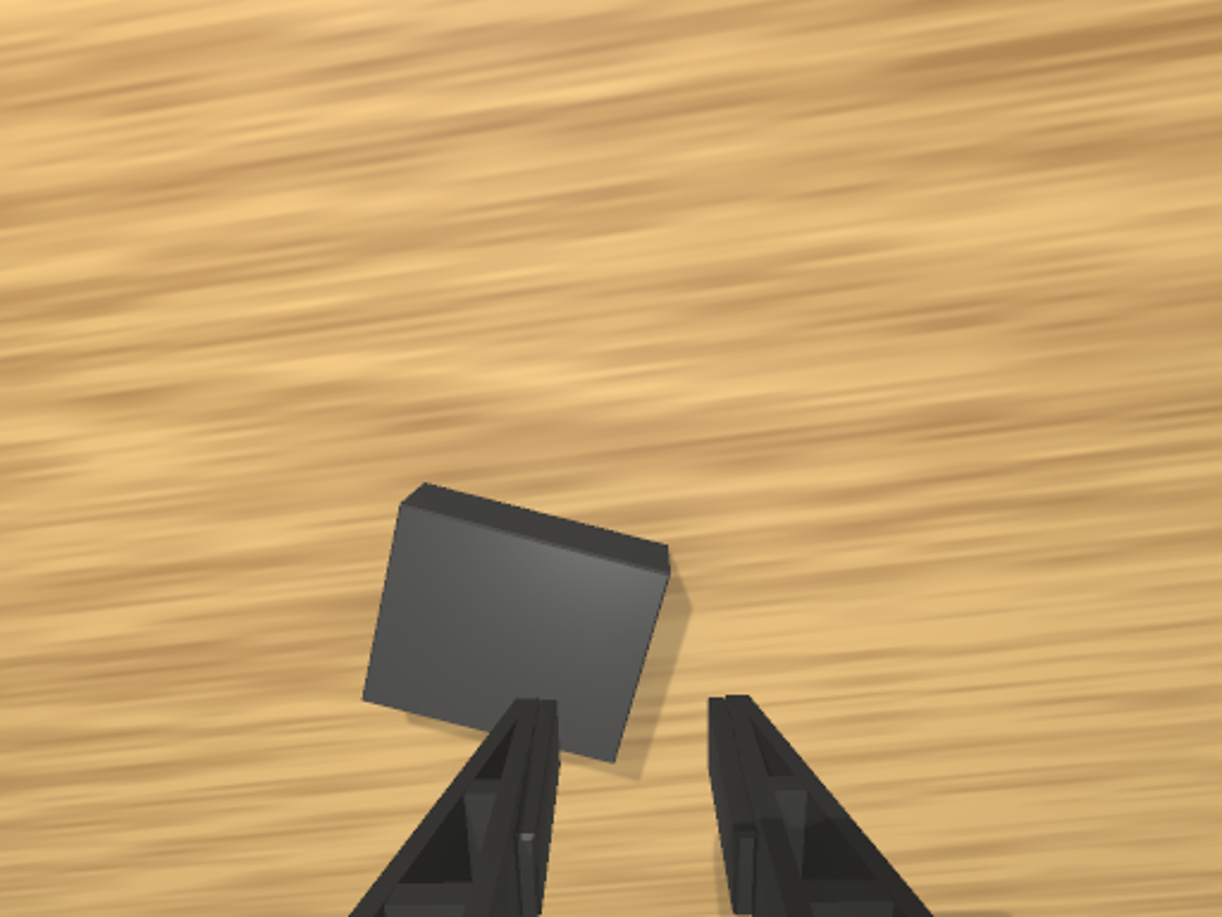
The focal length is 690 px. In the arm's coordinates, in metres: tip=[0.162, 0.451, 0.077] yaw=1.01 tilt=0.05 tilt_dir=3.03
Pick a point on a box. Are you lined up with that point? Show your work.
Box: at (514, 617)
Going straight down, the gripper lands at: (635, 497)
Offset right in the image: about -0.035 m
Offset up in the image: about -0.028 m
Image right, in the arm's axes = (cos(yaw), sin(yaw)) = (cos(1.01), sin(1.01)) = (0.532, 0.847)
Image up, in the arm's axes = (-sin(yaw), cos(yaw)) = (-0.847, 0.532)
Move = offset right * image right + offset up * image up = -0.035 * (0.532, 0.847) + (-0.028) * (-0.847, 0.532) = (0.005, -0.045) m
Target = tip + move = (0.162, 0.451) + (0.005, -0.045) = (0.167, 0.406) m
Length of the move = sqrt(0.005^2 + (-0.045)^2) = 0.045 m
Lined up (within 0.02 m)? 0.045 >= 0.02, so no
